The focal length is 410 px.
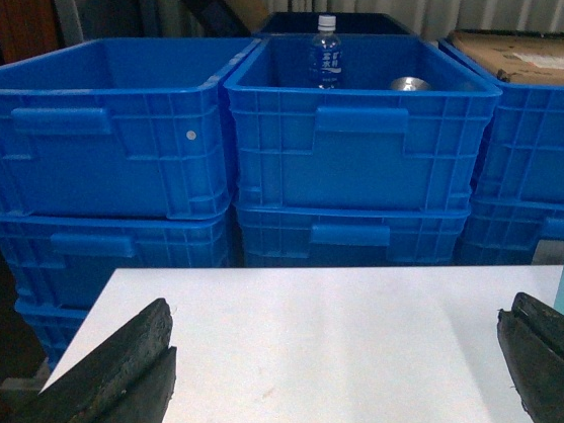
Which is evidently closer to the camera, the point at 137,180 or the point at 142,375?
the point at 142,375

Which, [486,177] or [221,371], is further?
[486,177]

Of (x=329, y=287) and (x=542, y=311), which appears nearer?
(x=542, y=311)

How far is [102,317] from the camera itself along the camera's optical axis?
0.46 meters

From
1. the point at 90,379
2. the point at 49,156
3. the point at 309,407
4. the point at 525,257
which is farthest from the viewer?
the point at 525,257

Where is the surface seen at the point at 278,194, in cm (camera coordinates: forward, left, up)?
(53.1, 0.3, 2.1)

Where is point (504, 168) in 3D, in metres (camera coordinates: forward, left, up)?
(0.524, -0.294, 0.057)

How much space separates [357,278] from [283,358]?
0.14 meters

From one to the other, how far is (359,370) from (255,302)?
0.14 m

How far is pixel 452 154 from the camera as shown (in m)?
0.48

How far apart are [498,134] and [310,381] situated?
0.38 meters

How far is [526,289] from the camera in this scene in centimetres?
46.7

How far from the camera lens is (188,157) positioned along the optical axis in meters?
0.47

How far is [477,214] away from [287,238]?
26.9 centimetres

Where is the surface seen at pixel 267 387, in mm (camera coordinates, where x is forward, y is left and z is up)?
(372, 13, -160)

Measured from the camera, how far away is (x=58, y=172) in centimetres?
49.4

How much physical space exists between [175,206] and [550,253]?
0.52m

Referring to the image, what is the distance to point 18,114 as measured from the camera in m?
0.45

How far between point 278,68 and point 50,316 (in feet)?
1.94

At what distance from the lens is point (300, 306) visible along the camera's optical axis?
1.515 feet

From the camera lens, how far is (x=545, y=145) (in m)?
0.50

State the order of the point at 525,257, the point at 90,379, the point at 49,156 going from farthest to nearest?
the point at 525,257
the point at 49,156
the point at 90,379

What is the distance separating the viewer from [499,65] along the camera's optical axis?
0.55m
